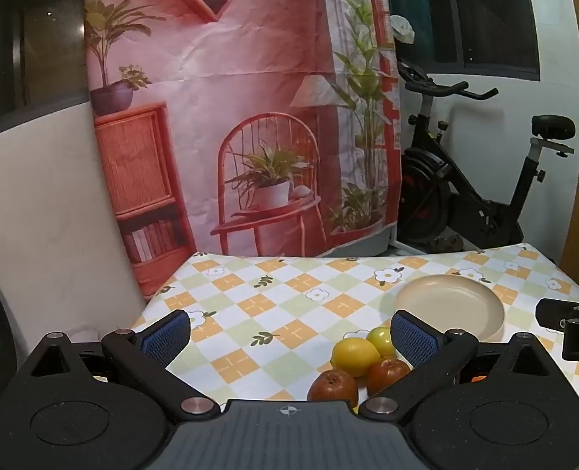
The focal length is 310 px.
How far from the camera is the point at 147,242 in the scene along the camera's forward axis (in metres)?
0.870

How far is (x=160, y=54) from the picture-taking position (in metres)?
0.726

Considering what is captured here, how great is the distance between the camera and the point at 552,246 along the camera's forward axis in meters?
1.153

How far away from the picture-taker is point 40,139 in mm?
811

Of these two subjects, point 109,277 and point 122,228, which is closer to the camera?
point 122,228

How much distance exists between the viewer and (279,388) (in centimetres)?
38.5

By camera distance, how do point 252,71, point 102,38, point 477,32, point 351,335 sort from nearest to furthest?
1. point 351,335
2. point 102,38
3. point 252,71
4. point 477,32

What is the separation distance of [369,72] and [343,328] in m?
1.108

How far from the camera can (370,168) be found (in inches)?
52.06

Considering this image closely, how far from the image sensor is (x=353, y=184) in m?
1.295

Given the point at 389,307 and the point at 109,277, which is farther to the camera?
the point at 109,277

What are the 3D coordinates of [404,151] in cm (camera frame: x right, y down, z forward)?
(58.2, -42.5, 148.3)

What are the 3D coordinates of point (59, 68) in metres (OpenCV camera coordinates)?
(-0.862, -0.631, 0.812)

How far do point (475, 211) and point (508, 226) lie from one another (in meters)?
0.170

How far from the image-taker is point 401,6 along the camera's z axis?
1.551 meters

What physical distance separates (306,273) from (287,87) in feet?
2.208

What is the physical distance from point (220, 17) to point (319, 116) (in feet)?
1.667

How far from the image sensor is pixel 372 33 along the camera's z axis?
1.110 m

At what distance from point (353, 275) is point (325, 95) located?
2.470 feet

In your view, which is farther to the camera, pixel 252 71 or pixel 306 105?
pixel 306 105

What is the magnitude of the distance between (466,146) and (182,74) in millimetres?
1406

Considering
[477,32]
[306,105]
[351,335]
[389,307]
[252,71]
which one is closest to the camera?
[351,335]

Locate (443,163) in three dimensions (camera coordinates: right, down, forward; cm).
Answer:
(72.3, -33.6, 132.0)
